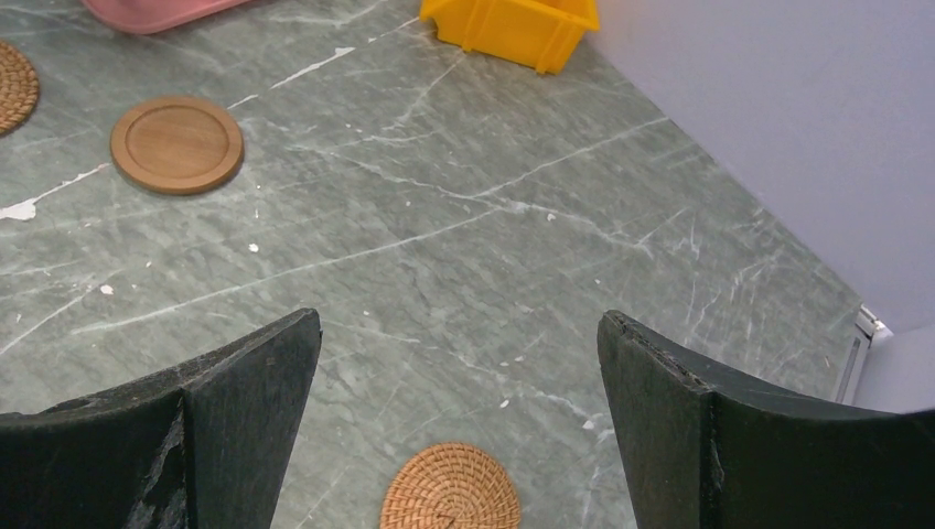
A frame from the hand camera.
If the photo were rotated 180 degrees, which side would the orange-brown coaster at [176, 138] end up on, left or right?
right
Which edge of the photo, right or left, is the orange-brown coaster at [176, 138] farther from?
right
